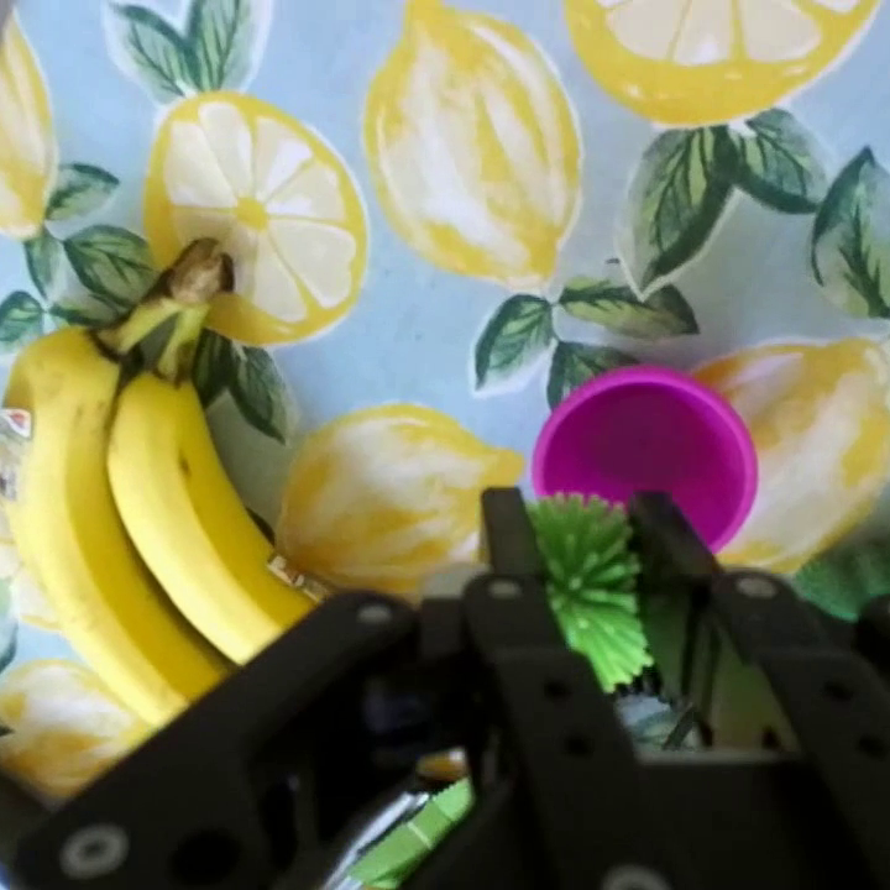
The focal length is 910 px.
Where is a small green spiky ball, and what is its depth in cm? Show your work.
Location: (582, 527)
Edge pixels: (573, 494), (618, 684)
Size in the image = sqrt((618 - 573)**2 + (684 - 494)**2) = 195 px
Physical size ~ 3.6 cm
Depth = focal length * physical size / size in the image = 910 * 3.6 / 195 = 16.8 cm
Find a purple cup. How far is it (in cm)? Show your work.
Location: (643, 434)
Edge pixels: (550, 415), (757, 480)
Size in the image = sqrt((757 - 550)**2 + (480 - 415)**2) = 217 px
Physical size ~ 5.8 cm
Depth = focal length * physical size / size in the image = 910 * 5.8 / 217 = 24.3 cm
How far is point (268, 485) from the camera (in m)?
0.319
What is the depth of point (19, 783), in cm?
39.5
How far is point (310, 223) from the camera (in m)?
0.287
